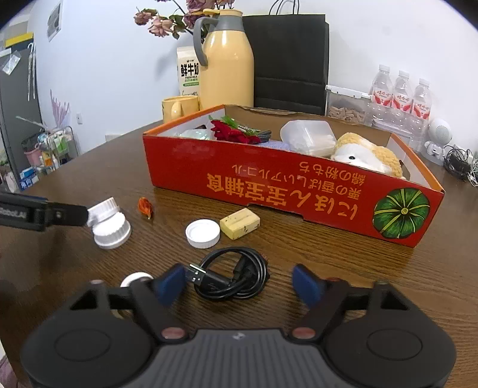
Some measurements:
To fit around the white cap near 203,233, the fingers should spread 3.1 cm.
